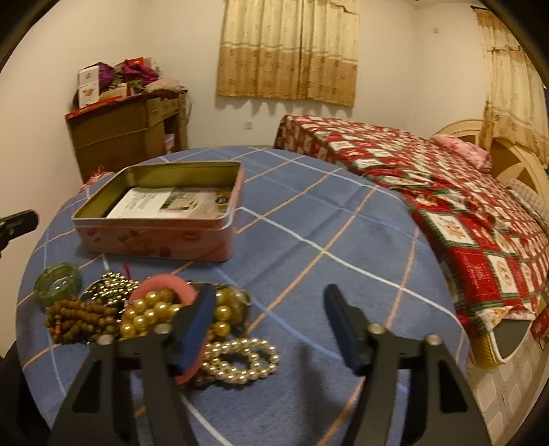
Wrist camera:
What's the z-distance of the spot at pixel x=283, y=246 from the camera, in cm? 21.8 cm
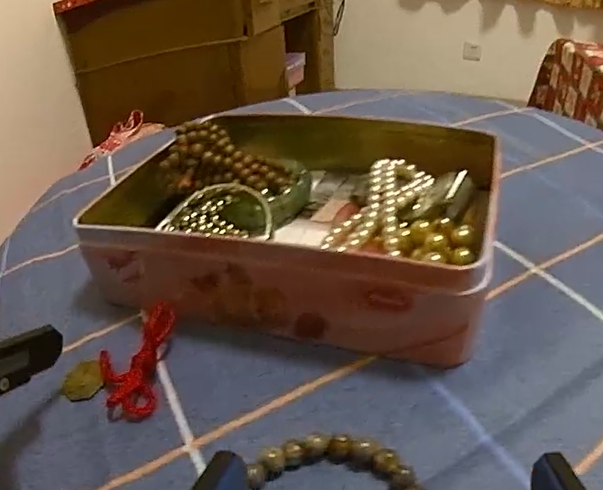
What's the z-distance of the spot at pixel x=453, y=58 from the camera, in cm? 208.1 cm
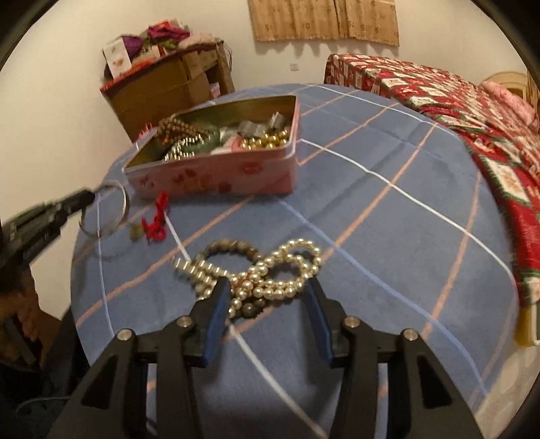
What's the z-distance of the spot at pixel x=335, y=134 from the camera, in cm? 23.4 cm
